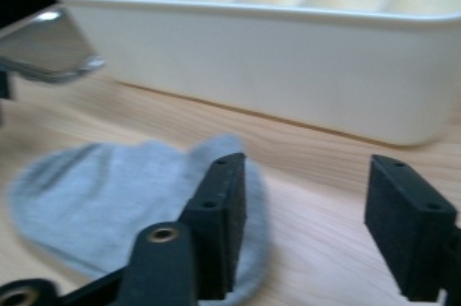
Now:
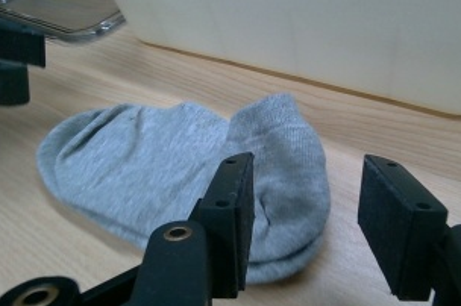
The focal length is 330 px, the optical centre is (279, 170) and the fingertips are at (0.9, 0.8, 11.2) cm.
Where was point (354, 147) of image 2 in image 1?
[306, 179]
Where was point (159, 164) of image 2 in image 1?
[121, 200]
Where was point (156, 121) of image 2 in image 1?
[124, 159]
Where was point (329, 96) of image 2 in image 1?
[286, 130]
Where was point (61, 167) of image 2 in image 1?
[29, 205]
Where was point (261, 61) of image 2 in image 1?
[224, 98]
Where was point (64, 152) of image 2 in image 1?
[33, 191]
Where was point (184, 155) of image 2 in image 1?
[143, 191]
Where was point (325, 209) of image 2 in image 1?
[266, 242]
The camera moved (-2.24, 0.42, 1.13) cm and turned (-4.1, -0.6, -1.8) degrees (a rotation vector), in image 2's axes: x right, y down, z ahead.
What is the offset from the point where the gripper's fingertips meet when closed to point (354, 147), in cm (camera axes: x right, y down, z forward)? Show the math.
Same point in image 1: (306, 179)
Lens distortion: small
With the camera's turn undone = (306, 179) rotated by (4.1, 0.6, 1.8) degrees = (310, 156)
Disparity in x = 310 - 354 = -44 px
Pixels from centre = 310 - 279 = 31 px
Depth = (focal length × move right - pixels from centre × move ahead) / disparity = (330 × (-2.24) - 31 × 1.13) / (-44) = (-739.2 - 35.03) / (-44) = -774.23 / (-44) = 17.6 cm
Right of the camera = (x - centre x) × depth / focal length = (354 - 279) × 17.6 / 330 = 4.0 cm
Down from the camera = (y - centre y) × depth / focal length = (147 - 170) × 17.6 / 330 = -1.2 cm
Offset = (right, down, depth) - fingertips = (4.0, -1.2, 17.6) - (0.9, 0.8, 11.2) = (3.1, -2.0, 6.4) cm
Between the fingers? no
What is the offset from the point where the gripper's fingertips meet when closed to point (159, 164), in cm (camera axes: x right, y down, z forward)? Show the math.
Same point in image 1: (121, 200)
Lens distortion: small
With the camera's turn undone = (121, 200) rotated by (4.1, 0.6, 1.8) degrees = (125, 171)
Disparity in x = 125 - 159 = -34 px
Pixels from centre = 125 - 279 = -154 px
Depth = (focal length × move right - pixels from centre × move ahead) / disparity = (330 × (-2.24) - (-154) × 1.13) / (-34) = (-739.2 - (-174.02)) / (-34) = -565.18 / (-34) = 16.6 cm
Right of the camera = (x - centre x) × depth / focal length = (159 - 279) × 16.6 / 330 = -6.0 cm
Down from the camera = (y - centre y) × depth / focal length = (164 - 170) × 16.6 / 330 = -0.3 cm
Offset = (right, down, depth) - fingertips = (-6.0, -0.3, 16.6) - (0.9, 0.8, 11.2) = (-6.9, -1.1, 5.4) cm
Between the fingers? no
